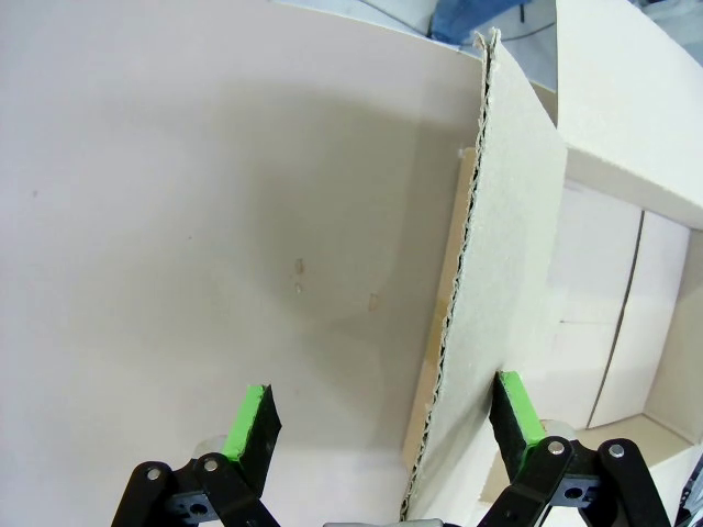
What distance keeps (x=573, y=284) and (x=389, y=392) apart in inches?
7.46

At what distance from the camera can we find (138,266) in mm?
233

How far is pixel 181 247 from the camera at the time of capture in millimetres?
238

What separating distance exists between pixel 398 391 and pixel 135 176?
0.794ft

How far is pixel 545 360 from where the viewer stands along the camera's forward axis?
328 millimetres

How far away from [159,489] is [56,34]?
0.28 meters

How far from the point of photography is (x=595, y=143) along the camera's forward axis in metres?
0.19

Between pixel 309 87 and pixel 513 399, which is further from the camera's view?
pixel 309 87

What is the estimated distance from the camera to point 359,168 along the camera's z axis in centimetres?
25.6

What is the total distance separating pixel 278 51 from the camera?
227mm

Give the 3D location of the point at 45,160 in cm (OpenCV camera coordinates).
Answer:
(-20.2, -7.2, 20.1)

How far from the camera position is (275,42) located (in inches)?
8.85

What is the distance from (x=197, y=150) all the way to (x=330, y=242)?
10.4cm

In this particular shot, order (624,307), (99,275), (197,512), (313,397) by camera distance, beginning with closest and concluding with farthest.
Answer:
(197,512), (99,275), (313,397), (624,307)

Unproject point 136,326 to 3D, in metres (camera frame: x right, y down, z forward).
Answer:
(-0.144, 0.038, 0.239)

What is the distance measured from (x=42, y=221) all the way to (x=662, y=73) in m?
0.45

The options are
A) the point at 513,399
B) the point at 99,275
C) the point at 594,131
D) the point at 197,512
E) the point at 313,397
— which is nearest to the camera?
the point at 197,512

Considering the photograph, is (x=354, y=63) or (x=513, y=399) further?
(x=354, y=63)

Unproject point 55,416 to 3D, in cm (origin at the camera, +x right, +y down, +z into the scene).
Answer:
(-23.0, 11.4, 23.4)

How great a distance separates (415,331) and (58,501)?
1.170ft

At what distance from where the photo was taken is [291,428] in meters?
0.28

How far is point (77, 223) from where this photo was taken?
21.6cm

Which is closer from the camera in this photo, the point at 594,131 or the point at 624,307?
the point at 594,131
